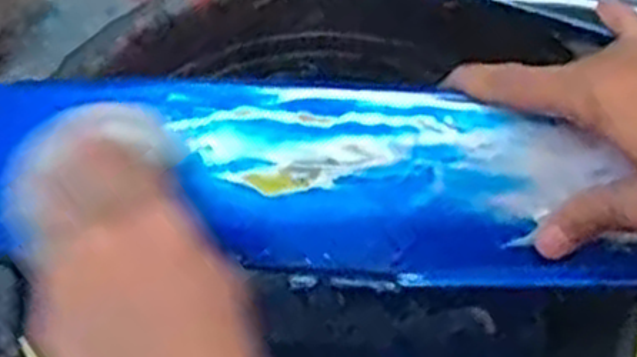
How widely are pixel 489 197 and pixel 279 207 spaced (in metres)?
0.096

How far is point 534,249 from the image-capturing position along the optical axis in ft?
1.550

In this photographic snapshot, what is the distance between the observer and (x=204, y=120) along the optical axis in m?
0.478

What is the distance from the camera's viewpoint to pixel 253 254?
1.561 ft

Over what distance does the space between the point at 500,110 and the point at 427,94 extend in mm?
34

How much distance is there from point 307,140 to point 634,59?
0.146 meters

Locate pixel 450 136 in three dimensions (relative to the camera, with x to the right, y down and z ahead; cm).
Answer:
(6.0, -1.9, 47.1)

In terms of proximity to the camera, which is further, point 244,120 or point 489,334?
point 489,334

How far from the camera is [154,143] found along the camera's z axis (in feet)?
1.562

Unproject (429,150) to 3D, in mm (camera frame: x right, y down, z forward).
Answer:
(50, -13, 470)

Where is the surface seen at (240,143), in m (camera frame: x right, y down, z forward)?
(-0.036, -0.016, 0.475)

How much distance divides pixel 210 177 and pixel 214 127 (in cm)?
2.3

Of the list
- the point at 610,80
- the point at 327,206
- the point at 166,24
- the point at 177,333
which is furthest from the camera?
the point at 166,24

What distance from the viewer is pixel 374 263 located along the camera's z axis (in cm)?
47.2

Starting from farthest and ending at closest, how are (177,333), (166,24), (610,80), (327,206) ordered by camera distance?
(166,24) → (327,206) → (610,80) → (177,333)

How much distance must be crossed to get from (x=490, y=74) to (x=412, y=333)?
0.614 feet

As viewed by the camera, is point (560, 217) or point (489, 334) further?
point (489, 334)

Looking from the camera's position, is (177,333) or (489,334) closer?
(177,333)

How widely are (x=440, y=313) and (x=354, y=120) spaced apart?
0.162 meters

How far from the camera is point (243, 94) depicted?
482mm

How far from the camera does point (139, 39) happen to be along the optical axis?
1.861ft

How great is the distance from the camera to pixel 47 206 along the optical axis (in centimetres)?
47.5

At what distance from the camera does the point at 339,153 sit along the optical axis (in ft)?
1.545
